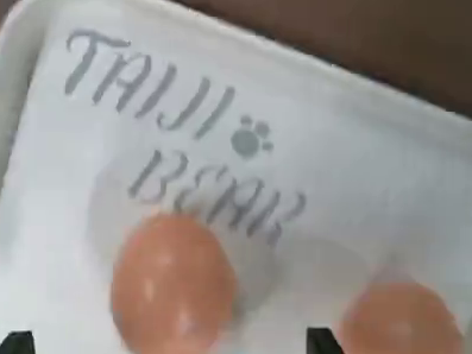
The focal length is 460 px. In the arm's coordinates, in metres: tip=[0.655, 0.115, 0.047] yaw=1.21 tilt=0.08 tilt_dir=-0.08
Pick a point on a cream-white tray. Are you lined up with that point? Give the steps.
Cream-white tray: at (44, 62)
Going straight down, the gripper lands at: (174, 331)
Offset right in the image ≈ -0.047 m
Offset up in the image ≈ 0.091 m
Image right, in the arm's axes = (cos(yaw), sin(yaw)) = (cos(1.21), sin(1.21)) = (0.353, 0.936)
Image up, in the arm's axes = (-sin(yaw), cos(yaw)) = (-0.936, 0.353)
Move = offset right * image right + offset up * image up = -0.047 * (0.353, 0.936) + 0.091 * (-0.936, 0.353) = (-0.102, -0.012) m
Goal = tip + move = (0.655, 0.115) + (-0.102, -0.012) = (0.553, 0.103) m
Distance to move = sqrt((-0.102)^2 + (-0.012)^2) = 0.103 m
Lined up (within 0.02 m)? 0.103 >= 0.02, so no
